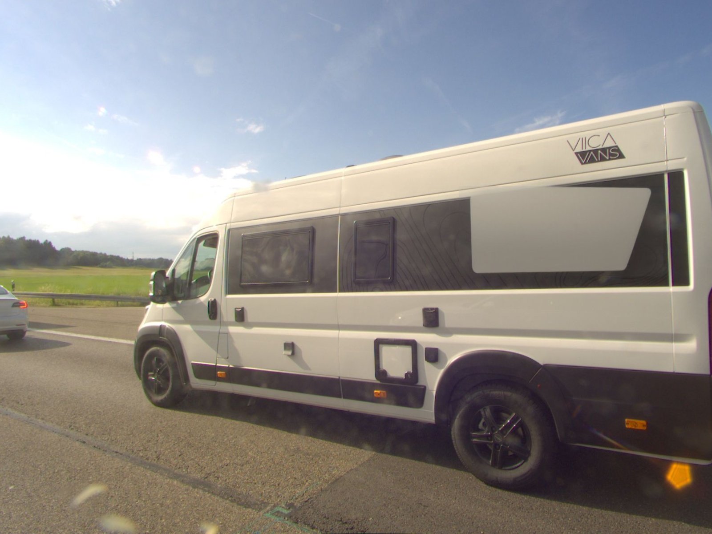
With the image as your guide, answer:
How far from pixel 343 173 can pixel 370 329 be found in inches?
53.6

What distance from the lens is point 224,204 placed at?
188 inches

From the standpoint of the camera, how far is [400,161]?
3.61 metres

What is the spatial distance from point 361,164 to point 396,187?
433 mm

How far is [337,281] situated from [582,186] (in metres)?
2.02

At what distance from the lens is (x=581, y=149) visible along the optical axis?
2.86 m

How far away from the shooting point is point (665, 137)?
8.58 feet

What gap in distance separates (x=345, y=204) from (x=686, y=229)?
2.46m

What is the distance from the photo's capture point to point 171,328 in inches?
202

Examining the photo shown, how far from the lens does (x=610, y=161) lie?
273cm

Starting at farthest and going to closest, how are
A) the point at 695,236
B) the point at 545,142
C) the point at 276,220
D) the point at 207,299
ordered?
the point at 207,299, the point at 276,220, the point at 545,142, the point at 695,236

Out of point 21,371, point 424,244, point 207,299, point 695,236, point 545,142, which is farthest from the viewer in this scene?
point 21,371

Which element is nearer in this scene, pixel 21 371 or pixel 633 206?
pixel 633 206

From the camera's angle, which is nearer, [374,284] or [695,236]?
[695,236]

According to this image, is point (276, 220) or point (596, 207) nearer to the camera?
point (596, 207)

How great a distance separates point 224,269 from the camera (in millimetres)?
4629

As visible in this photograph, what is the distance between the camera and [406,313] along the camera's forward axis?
3432 mm

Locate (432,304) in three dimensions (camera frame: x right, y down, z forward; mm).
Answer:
(583, 271, 3298)

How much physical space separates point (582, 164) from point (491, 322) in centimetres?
119

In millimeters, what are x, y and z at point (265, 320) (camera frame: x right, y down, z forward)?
(-879, 500, 4272)

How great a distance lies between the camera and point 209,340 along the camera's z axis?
470 centimetres

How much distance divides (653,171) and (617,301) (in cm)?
79

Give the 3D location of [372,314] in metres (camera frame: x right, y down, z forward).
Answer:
(0.14, 0.38, 3.60)
